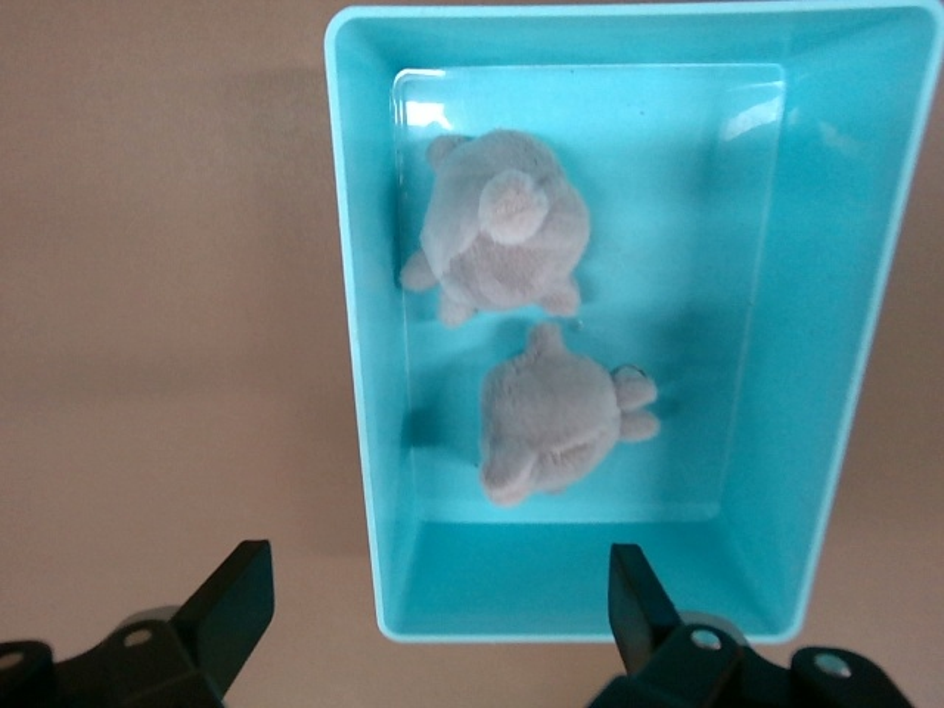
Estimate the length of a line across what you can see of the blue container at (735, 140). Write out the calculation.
Actual span ≈ 24.3 cm
Opposite edges: (349, 327), (874, 320)
Span in the image = √((874 − 349)² + (327 − 320)²) = 525 px
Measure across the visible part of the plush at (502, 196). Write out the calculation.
Actual span ≈ 9.0 cm
Opposite edges: (488, 309), (511, 132)
Span in the image = √((511 − 488)² + (309 − 132)²) = 178 px
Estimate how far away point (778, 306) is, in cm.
33.3
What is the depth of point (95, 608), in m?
0.453
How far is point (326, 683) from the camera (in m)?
0.480
